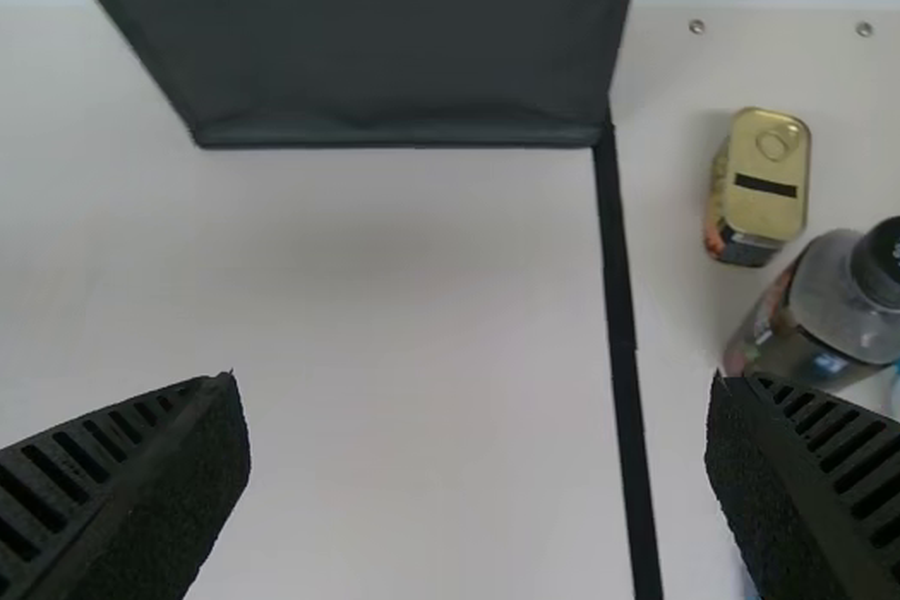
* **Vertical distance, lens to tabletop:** 42.6 centimetres
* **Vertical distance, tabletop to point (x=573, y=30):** 11.1 centimetres
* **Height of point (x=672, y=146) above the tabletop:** 0.0 centimetres
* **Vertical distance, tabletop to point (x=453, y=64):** 8.1 centimetres
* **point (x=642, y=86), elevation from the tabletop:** 0.0 centimetres
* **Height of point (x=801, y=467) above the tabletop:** 34.0 centimetres
